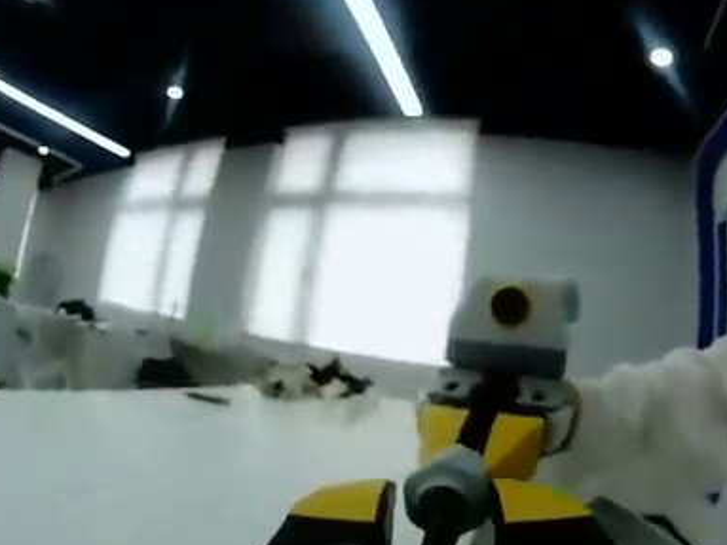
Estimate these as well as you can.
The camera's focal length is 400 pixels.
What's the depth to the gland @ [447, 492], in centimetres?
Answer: Around 10 centimetres.
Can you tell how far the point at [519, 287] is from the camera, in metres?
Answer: Approximately 0.23 metres.
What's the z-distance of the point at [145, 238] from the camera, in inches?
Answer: The point at [145, 238] sits about 143 inches away.
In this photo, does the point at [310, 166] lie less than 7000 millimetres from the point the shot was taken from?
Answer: Yes.
